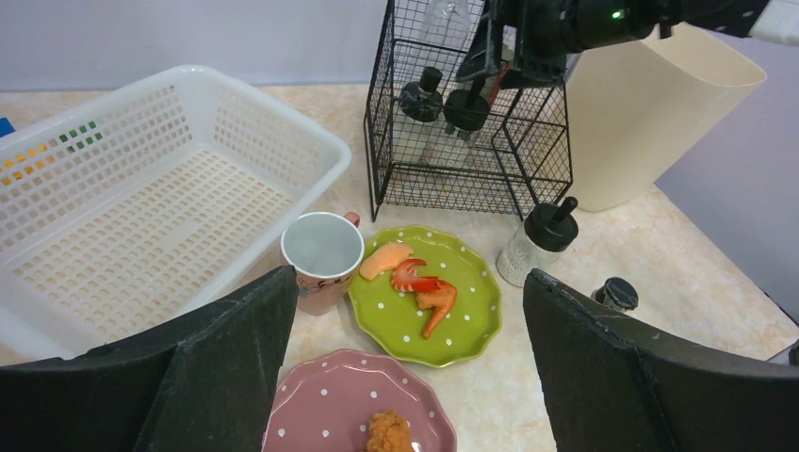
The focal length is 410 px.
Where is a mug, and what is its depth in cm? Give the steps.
Location: (323, 247)
Edge pixels: (322, 212), (322, 314)
Span in pixels = 314 - 212 = 102 px
Physical span ~ 11.3 cm
Depth = focal length * physical span / span in pixels = 410 * 11.3 / 102 = 45.4 cm
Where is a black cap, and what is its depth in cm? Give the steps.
Location: (550, 225)
Edge pixels: (525, 225), (577, 224)
Span in pixels = sqrt((577 - 525)**2 + (225 - 224)**2) = 52 px
Physical span ~ 6.3 cm
Depth = focal length * physical span / span in pixels = 410 * 6.3 / 52 = 49.7 cm
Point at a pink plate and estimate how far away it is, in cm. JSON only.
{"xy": [353, 383], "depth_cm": 41.6}
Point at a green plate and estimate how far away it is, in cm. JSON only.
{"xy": [389, 317], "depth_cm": 47.5}
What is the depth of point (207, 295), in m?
0.34
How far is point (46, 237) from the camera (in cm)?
43.4
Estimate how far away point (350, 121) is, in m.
0.70
